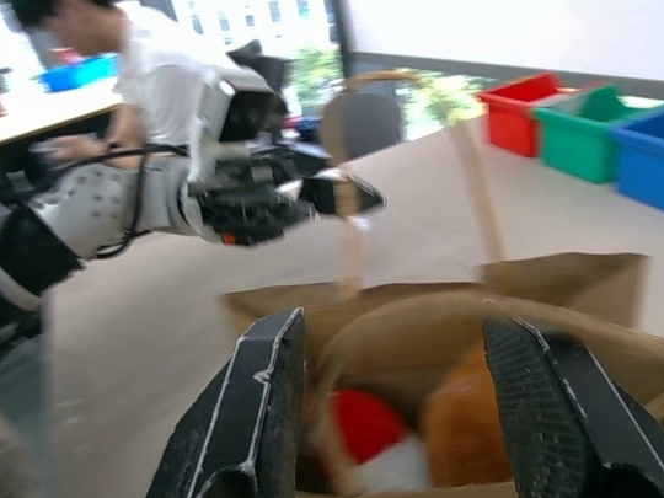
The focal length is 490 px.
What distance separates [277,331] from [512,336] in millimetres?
42

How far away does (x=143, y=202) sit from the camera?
38.6 cm

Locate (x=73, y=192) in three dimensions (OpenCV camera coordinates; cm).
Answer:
(-19.4, -4.2, 36.8)

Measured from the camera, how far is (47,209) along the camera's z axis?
1.188 ft

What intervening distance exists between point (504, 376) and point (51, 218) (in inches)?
14.45

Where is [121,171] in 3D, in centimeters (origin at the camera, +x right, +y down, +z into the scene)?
(-16.4, -6.0, 38.2)

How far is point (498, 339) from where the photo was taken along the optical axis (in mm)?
92

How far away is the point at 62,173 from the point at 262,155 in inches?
6.21

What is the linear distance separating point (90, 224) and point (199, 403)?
34.8 centimetres

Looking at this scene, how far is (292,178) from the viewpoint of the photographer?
0.377 meters

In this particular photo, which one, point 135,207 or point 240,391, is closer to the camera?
point 240,391

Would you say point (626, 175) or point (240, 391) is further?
point (626, 175)

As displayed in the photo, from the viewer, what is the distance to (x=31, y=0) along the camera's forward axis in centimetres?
97.3

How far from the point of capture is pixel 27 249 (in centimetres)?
36.0

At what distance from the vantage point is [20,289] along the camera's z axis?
0.367 metres

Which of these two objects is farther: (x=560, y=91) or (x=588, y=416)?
(x=560, y=91)

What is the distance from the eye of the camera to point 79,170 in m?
0.376
